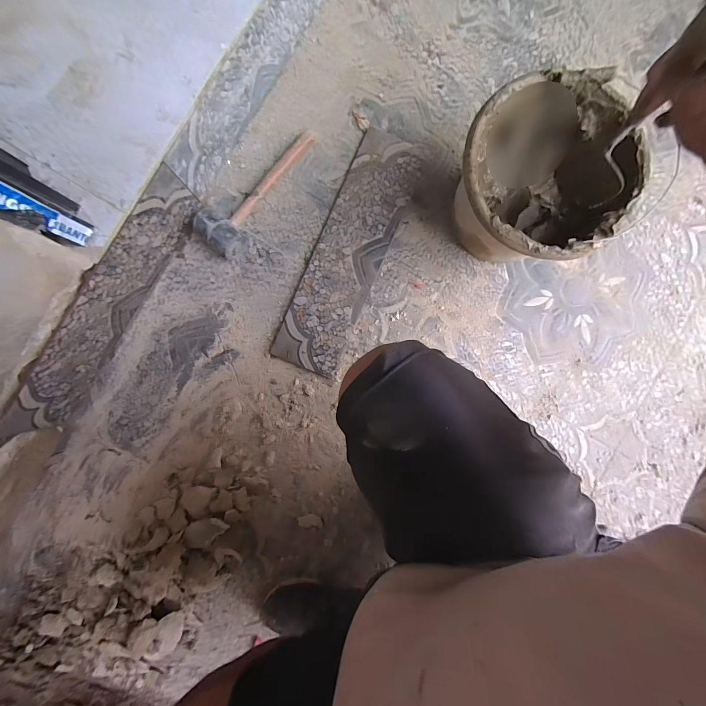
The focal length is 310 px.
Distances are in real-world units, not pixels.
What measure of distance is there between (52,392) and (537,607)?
27.65 inches

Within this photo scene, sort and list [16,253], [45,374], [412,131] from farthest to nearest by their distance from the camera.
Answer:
[412,131], [45,374], [16,253]

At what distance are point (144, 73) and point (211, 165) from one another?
5.59 inches

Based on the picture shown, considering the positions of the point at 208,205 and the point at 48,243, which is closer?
the point at 48,243

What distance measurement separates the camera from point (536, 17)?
2.135ft

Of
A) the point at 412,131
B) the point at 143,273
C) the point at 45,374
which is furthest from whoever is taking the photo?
the point at 412,131

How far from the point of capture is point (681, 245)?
672 millimetres

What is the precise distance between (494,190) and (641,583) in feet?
1.93

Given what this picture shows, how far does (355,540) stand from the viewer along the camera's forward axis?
0.63m

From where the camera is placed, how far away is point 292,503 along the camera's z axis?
2.052ft

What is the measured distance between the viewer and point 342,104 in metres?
0.63

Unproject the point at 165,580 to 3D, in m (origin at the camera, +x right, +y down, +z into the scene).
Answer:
(-0.356, 0.431, 0.592)

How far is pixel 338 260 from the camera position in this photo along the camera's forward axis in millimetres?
622

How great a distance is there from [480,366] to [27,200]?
2.431 ft

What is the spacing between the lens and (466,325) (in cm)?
65.2

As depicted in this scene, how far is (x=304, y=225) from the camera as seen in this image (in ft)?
2.07

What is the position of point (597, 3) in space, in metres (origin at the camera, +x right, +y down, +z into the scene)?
(0.516, -0.737, 0.658)

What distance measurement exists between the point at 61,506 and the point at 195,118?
2.412 feet

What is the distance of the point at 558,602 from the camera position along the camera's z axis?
171 millimetres

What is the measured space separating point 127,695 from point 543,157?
1265mm

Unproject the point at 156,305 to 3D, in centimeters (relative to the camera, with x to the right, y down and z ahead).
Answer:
(-38.4, -9.3, 61.0)

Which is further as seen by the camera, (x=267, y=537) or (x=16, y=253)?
(x=267, y=537)

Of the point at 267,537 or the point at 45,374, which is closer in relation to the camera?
the point at 45,374
